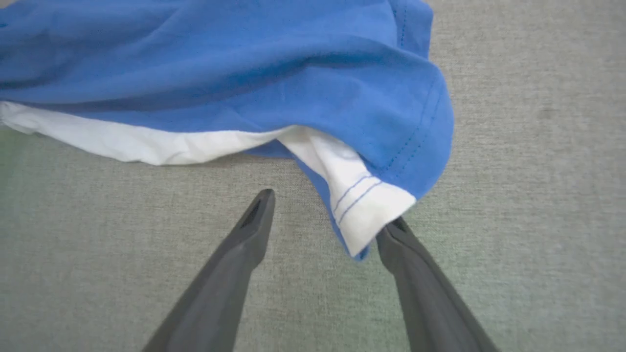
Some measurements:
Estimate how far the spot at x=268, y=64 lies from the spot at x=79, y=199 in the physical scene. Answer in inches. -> 6.0
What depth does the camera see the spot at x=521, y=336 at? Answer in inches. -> 3.8
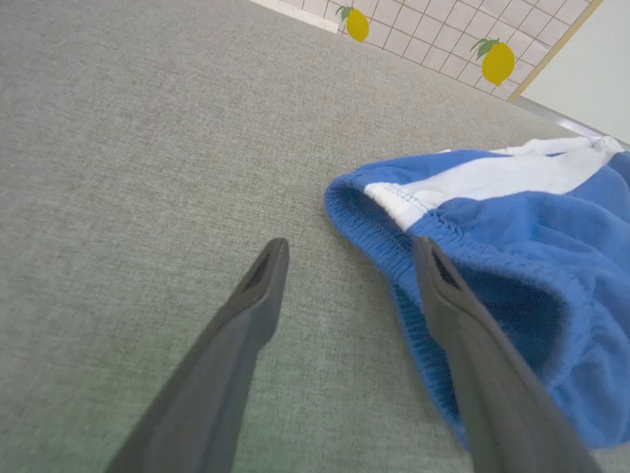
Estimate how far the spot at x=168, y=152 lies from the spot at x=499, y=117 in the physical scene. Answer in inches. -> 9.9
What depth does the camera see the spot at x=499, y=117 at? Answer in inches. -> 9.9
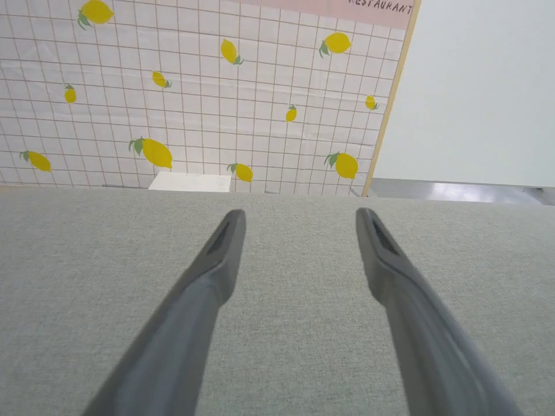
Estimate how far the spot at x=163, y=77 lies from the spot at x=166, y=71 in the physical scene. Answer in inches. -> 0.7
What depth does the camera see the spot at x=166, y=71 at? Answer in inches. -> 28.6
